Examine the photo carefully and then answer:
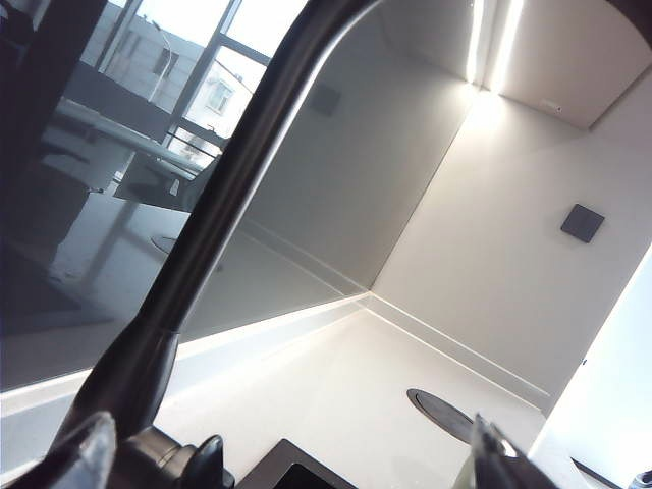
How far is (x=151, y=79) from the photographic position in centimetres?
28.8

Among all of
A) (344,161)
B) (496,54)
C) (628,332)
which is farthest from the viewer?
(628,332)

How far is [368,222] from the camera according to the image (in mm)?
931

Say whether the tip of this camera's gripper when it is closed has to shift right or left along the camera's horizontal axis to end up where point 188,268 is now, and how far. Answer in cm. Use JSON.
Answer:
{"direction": "left", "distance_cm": 6.3}

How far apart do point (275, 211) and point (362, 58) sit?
21.6cm

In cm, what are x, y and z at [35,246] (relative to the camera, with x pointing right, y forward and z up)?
(-17.1, 26.6, 0.0)

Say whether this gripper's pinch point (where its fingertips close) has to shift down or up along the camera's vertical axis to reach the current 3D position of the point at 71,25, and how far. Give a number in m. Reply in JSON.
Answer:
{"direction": "up", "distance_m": 0.147}

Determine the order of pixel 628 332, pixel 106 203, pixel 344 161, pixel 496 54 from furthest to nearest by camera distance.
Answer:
pixel 628 332, pixel 496 54, pixel 344 161, pixel 106 203

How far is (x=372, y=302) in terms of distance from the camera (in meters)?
1.306

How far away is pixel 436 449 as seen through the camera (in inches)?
26.00

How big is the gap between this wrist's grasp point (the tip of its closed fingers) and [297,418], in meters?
0.477

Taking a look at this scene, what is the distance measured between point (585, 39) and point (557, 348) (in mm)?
717

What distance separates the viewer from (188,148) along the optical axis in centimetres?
34.8

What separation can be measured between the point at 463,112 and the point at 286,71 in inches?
44.43

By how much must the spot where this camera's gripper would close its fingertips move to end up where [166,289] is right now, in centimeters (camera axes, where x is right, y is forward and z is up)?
(-7.4, 13.4, 1.6)

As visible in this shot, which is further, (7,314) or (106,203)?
(106,203)

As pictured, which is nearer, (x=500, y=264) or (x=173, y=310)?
(x=173, y=310)

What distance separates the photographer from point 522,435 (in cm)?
92.3

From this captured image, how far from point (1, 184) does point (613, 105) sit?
4.044 feet

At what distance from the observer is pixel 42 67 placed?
0.739 feet

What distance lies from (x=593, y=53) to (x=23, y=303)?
101.2 centimetres

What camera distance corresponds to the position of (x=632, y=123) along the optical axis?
1135 millimetres

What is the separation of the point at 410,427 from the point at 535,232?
712 millimetres

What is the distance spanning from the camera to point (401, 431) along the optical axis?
660 millimetres

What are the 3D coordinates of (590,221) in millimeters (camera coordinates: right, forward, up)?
(633, 1151, 60)

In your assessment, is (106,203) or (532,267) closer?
(106,203)

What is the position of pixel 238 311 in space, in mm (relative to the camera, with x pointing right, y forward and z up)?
(-119, 575, -82)
